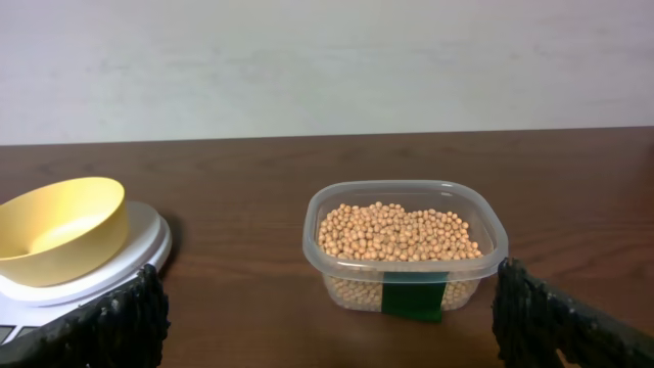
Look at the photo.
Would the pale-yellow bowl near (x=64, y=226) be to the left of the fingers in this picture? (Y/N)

Y

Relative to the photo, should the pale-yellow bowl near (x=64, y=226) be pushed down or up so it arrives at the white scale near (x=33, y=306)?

down

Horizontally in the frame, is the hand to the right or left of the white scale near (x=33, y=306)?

right

